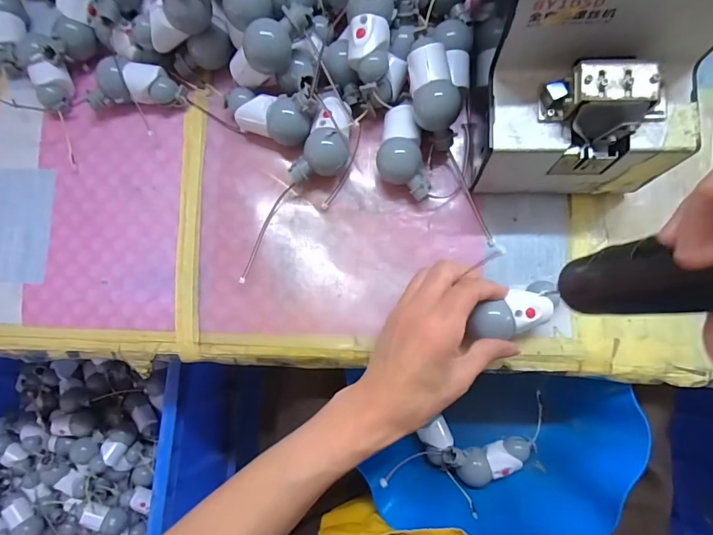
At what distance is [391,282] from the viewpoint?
34.6 centimetres

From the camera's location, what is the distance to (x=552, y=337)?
1.076 feet

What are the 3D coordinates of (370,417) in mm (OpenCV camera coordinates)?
(9, 101, 271)

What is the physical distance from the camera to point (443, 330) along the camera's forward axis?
0.269 m

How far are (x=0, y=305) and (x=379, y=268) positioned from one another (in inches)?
13.32

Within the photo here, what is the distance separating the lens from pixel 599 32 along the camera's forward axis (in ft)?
0.876

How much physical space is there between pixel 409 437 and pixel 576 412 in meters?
0.164

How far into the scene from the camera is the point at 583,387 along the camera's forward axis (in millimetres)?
394

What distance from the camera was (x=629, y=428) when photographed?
359 mm

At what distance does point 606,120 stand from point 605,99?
1.7 centimetres

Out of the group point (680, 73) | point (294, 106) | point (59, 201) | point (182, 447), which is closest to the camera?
point (680, 73)

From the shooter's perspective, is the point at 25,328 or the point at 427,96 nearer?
the point at 427,96

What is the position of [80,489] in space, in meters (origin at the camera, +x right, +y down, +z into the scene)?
(-0.388, 0.312, 0.553)

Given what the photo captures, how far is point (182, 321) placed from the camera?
1.144 ft

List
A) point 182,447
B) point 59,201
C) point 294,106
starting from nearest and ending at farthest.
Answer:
point 294,106 → point 59,201 → point 182,447

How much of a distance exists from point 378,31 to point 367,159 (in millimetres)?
95

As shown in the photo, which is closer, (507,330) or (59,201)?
(507,330)

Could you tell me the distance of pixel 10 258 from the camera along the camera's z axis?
0.361 metres

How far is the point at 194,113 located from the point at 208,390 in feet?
1.208

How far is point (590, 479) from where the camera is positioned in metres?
0.366

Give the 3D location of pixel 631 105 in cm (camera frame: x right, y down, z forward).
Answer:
(16.2, -9.5, 25.1)

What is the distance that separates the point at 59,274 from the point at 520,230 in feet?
1.325

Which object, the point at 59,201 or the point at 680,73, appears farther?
the point at 59,201
